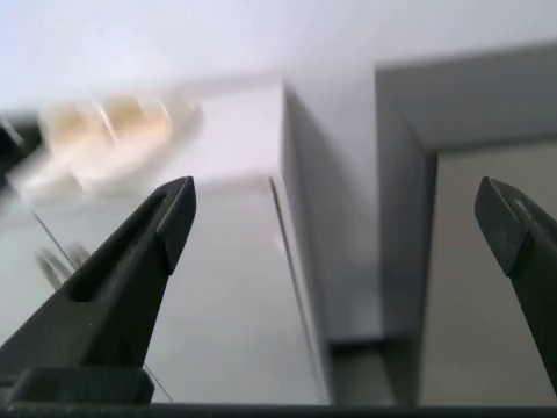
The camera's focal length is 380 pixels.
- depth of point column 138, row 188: 17.2 inches
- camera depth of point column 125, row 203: 17.5 inches
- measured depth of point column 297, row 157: 28.4 inches
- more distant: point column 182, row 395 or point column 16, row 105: point column 182, row 395
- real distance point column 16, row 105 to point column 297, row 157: 19.1 inches
